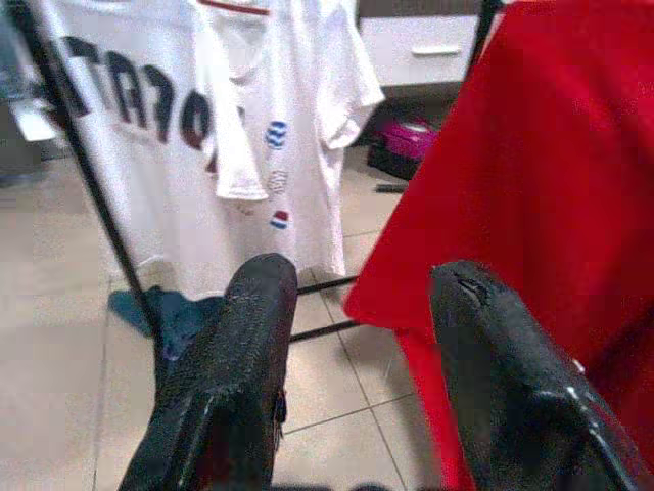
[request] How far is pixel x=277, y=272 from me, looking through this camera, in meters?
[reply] 0.086 meters.
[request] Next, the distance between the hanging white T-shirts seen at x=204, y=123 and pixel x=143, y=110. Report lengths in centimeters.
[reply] 11.1 centimeters.
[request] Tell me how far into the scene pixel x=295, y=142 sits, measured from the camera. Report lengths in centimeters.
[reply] 64.3 centimeters.
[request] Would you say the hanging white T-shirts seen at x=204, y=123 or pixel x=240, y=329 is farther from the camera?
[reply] The hanging white T-shirts seen at x=204, y=123.
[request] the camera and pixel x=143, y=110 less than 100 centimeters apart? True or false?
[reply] True.
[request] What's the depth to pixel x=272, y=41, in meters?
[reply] 0.564 meters.
